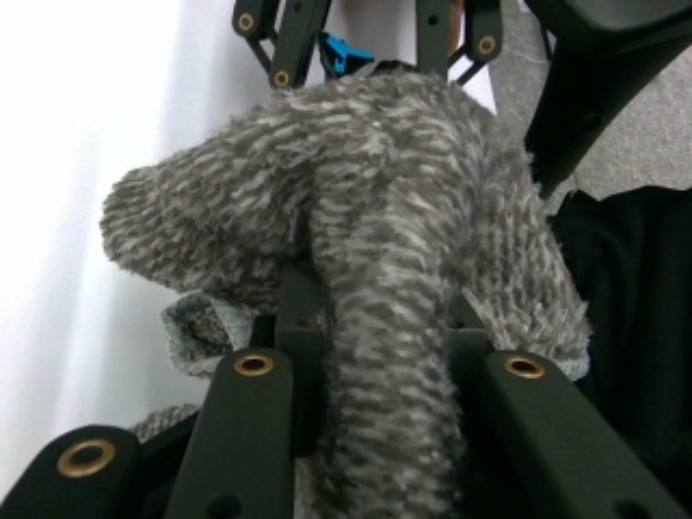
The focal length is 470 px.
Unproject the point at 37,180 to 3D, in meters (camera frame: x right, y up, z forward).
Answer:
(-0.130, 0.033, 0.189)

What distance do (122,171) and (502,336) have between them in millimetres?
169

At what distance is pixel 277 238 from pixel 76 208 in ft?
0.447

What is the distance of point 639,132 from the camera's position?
3.618 ft

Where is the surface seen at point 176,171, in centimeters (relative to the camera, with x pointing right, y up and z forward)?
(-3.5, 1.8, 9.4)

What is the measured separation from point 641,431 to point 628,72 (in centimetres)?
22.9

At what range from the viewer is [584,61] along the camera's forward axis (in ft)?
1.021

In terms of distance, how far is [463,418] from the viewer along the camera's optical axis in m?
0.074

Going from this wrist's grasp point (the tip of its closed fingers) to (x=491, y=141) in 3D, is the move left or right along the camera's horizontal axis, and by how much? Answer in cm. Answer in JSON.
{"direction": "right", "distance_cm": 2.5}

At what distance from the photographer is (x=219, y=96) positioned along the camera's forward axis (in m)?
0.215

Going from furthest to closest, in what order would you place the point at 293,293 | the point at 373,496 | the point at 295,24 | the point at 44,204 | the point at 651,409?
the point at 651,409, the point at 44,204, the point at 295,24, the point at 293,293, the point at 373,496

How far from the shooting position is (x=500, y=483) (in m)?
0.067

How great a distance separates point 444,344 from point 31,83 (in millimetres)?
224

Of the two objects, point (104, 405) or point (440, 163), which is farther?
point (104, 405)

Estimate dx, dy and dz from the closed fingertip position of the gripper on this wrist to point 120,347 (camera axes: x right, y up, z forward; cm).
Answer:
(-8.8, -2.5, 5.8)

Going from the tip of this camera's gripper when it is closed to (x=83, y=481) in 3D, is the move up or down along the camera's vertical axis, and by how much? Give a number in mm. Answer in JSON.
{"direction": "down", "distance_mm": 18}

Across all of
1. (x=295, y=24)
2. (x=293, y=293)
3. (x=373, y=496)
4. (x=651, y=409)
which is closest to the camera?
(x=373, y=496)

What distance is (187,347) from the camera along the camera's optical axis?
122 mm

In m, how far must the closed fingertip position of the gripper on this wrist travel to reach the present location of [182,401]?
0.094

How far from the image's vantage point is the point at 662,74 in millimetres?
1174

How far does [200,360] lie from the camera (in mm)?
121

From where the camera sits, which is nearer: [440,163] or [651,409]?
[440,163]

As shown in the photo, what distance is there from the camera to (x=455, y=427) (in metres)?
0.072

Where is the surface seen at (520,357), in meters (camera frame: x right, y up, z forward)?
(0.027, -0.015, 0.075)

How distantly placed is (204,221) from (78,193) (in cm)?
13.0

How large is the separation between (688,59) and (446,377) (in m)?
1.488

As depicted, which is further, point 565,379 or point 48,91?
point 48,91
